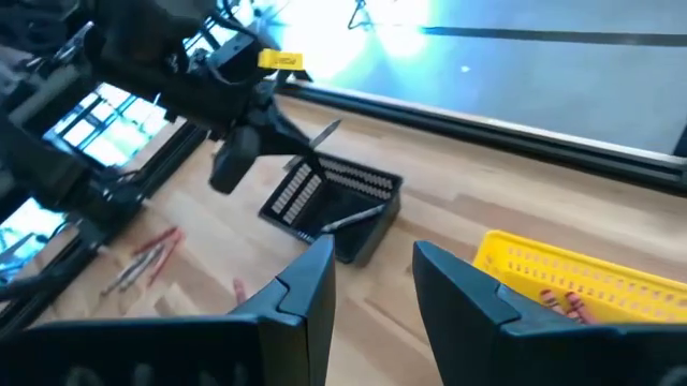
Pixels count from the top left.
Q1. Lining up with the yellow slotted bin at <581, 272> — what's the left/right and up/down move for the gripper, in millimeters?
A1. 171 right and 99 down

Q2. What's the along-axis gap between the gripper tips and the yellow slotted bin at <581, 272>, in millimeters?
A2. 137

